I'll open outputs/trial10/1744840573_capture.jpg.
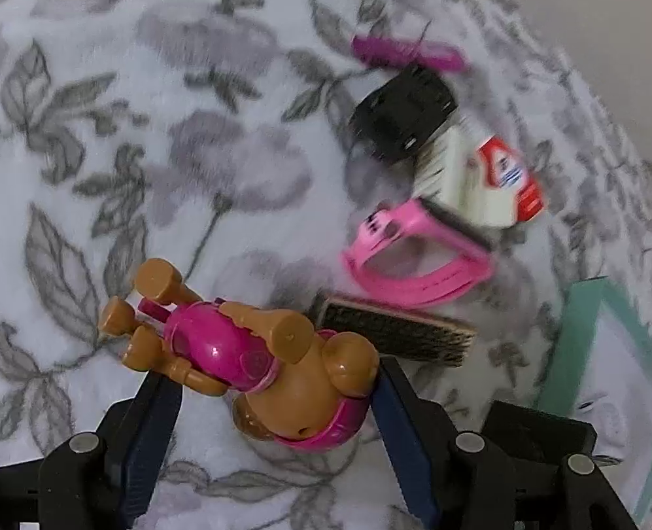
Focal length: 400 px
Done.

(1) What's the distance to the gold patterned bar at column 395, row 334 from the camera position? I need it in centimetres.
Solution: 16.7 cm
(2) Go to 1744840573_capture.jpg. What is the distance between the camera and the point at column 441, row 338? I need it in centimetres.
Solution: 17.4 cm
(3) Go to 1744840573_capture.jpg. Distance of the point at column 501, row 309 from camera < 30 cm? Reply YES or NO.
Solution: YES
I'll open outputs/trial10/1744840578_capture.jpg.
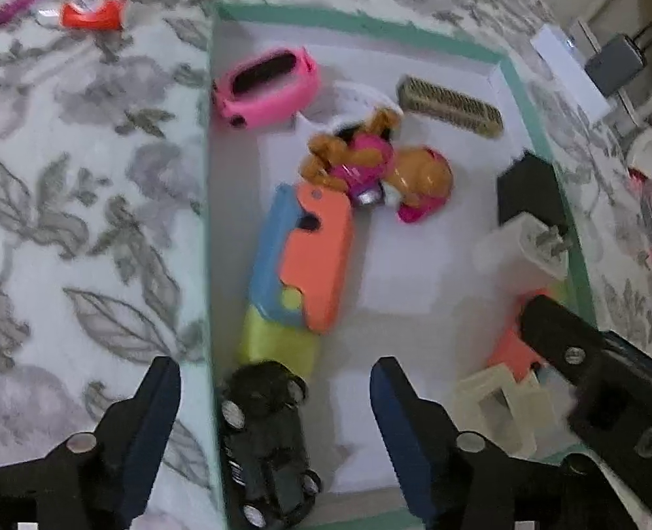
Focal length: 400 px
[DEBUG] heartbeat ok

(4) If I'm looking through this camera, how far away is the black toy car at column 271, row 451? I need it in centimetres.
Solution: 14.4 cm
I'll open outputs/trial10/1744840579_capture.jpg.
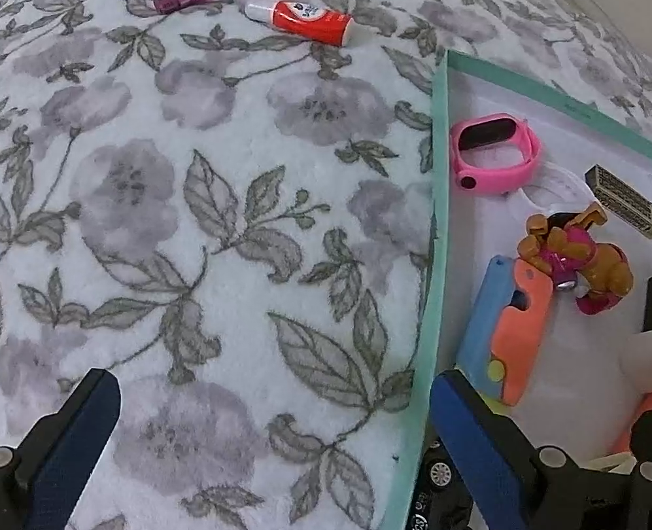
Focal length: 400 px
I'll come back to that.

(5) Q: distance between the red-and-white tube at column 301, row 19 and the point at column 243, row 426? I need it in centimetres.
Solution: 24.3 cm
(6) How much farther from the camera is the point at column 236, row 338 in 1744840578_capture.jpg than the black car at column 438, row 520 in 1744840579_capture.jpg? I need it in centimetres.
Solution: 3.8 cm
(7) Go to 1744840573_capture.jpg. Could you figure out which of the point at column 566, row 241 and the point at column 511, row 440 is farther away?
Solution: the point at column 566, row 241
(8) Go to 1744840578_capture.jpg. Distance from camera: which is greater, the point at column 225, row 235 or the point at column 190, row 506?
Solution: the point at column 225, row 235
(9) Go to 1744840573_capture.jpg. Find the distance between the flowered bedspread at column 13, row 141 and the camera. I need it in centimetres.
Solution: 13.0 cm
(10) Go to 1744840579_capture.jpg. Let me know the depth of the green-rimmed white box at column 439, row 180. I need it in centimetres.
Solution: 20.0 cm
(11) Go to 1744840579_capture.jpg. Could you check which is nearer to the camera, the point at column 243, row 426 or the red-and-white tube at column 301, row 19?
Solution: the point at column 243, row 426
